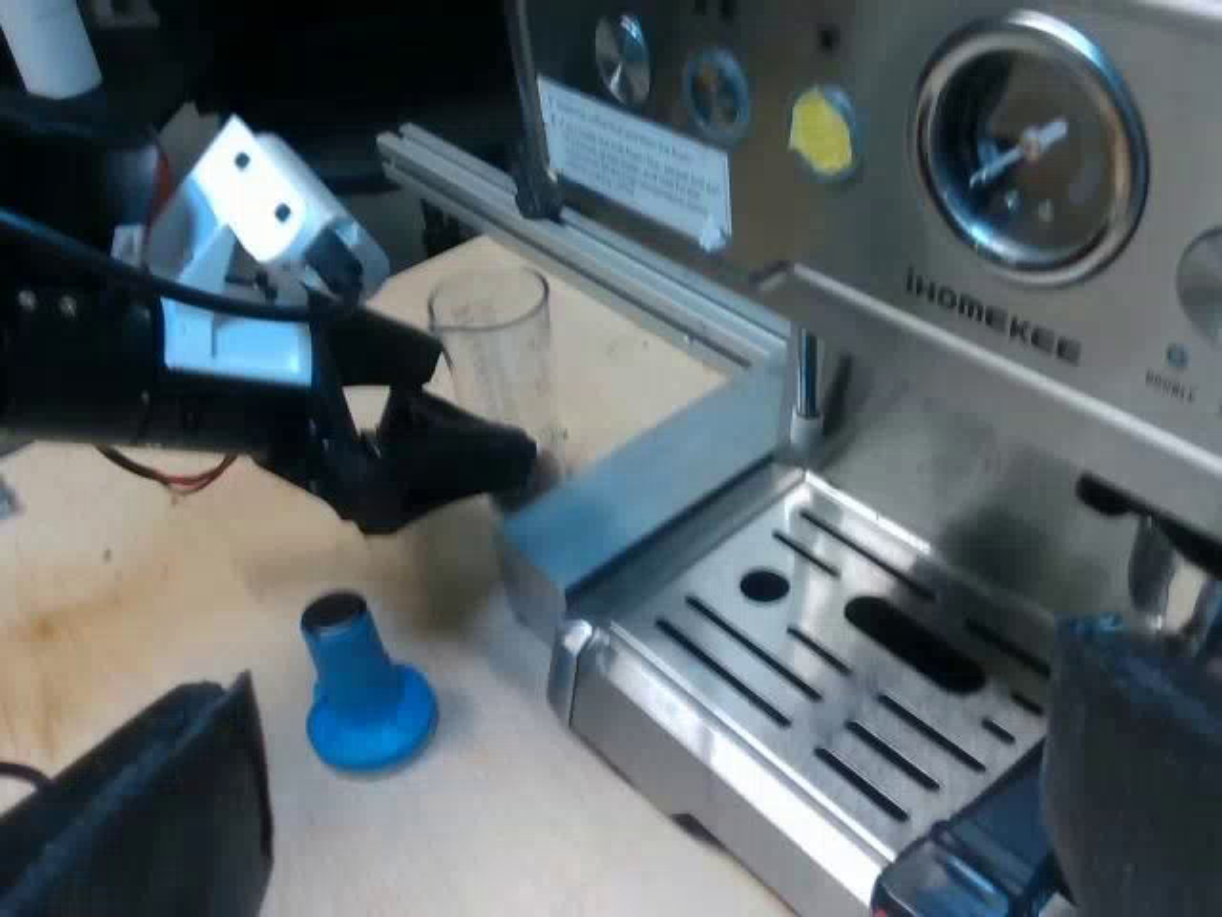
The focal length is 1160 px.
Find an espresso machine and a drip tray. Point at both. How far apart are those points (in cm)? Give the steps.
Espresso machine: pixel (881, 612), depth ≈ 42.9 cm
Drip tray: pixel (816, 692), depth ≈ 40.4 cm
Offset across the image ≈ 3.7 cm
Depth offset = 42.9 - 40.4 = 2.5 cm
Straight-line distance = √(offset across the image² + depth offset²) = √(3.7² + 2.5²) = 4.5 cm
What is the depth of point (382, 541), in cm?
56.2
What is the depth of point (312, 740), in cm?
46.3
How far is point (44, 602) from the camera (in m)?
0.55
